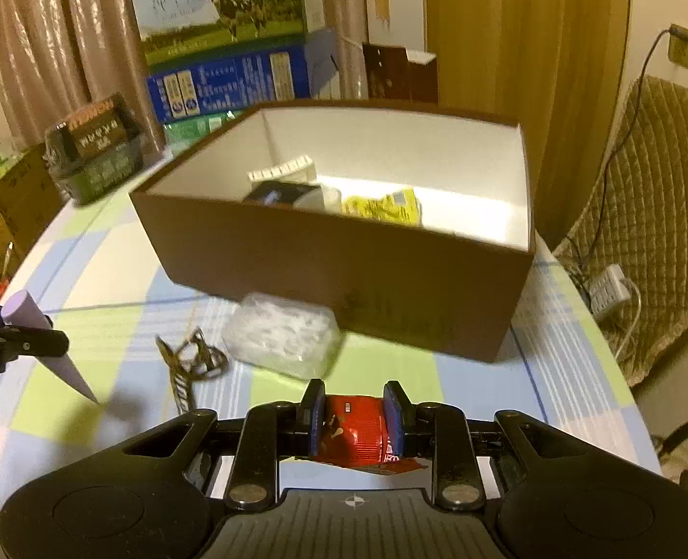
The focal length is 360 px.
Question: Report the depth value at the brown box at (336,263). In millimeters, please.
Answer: The distance from the camera to the brown box at (336,263) is 256 millimeters.

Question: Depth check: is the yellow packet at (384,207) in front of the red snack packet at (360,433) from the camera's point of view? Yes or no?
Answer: no

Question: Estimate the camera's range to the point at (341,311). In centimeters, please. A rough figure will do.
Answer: The point at (341,311) has a depth from the camera of 29 centimeters.

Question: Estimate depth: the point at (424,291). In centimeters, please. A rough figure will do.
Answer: From the lens, the point at (424,291) is about 24 centimeters away.

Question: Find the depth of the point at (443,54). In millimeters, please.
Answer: The distance between the lens and the point at (443,54) is 594 millimeters.

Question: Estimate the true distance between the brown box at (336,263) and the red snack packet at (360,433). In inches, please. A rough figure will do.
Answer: The red snack packet at (360,433) lies at a distance from the brown box at (336,263) of about 6 inches.

